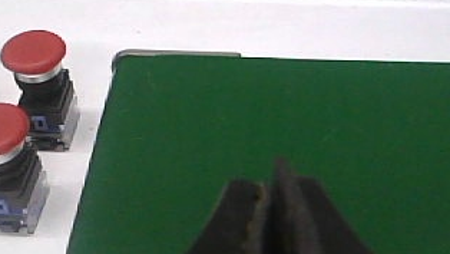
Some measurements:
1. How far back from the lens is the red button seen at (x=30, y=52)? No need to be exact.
~432 mm
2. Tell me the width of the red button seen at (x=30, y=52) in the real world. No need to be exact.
~38 mm
